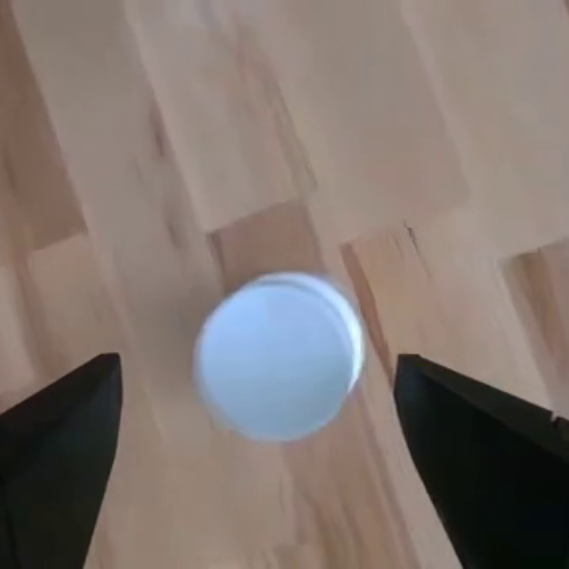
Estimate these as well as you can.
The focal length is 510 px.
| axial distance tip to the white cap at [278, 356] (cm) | 0.6 |
